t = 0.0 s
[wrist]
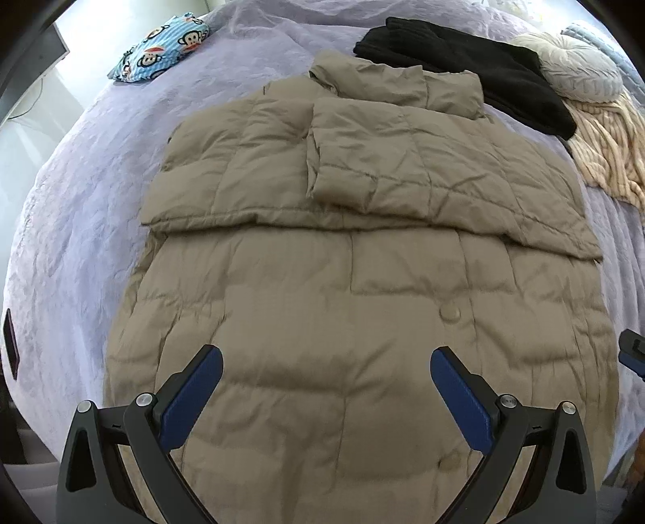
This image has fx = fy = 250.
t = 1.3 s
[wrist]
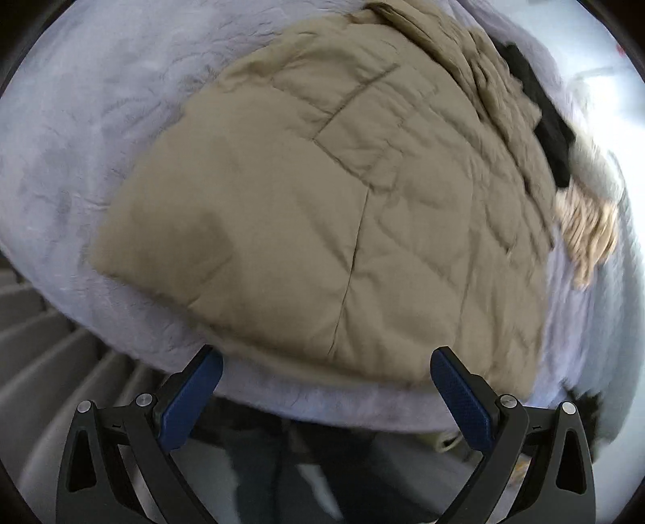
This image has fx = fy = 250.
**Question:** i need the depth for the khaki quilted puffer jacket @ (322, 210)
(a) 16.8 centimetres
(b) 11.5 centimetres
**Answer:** (b) 11.5 centimetres

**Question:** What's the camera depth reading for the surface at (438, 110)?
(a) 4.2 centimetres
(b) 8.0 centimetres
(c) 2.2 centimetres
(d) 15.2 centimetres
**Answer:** (d) 15.2 centimetres

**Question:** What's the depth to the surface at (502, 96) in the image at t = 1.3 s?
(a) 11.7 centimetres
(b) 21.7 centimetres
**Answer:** (b) 21.7 centimetres

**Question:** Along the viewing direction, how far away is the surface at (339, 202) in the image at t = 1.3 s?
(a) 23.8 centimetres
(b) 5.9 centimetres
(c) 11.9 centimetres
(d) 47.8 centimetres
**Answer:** (c) 11.9 centimetres

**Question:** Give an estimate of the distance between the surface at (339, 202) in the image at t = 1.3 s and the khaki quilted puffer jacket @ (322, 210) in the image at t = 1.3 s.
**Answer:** 1.0 centimetres

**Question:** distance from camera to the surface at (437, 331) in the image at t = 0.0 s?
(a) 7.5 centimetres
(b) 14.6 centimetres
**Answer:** (b) 14.6 centimetres

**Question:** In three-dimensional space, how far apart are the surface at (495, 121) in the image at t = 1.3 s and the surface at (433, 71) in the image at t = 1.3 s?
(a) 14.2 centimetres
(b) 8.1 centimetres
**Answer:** (a) 14.2 centimetres

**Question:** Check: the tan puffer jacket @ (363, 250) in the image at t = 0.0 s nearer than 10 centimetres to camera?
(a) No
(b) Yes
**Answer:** (a) No

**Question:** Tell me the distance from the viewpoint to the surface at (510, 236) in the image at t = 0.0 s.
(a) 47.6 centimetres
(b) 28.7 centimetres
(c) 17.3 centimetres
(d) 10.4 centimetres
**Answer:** (c) 17.3 centimetres

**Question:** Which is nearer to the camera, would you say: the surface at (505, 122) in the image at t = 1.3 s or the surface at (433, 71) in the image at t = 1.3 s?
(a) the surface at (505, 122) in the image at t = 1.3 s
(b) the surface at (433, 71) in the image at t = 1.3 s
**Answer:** (b) the surface at (433, 71) in the image at t = 1.3 s

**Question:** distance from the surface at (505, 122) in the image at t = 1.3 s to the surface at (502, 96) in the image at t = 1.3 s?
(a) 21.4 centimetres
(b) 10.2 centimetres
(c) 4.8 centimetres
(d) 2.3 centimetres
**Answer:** (c) 4.8 centimetres

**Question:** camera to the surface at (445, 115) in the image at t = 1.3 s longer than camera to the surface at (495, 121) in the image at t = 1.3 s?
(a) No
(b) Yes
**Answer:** (a) No

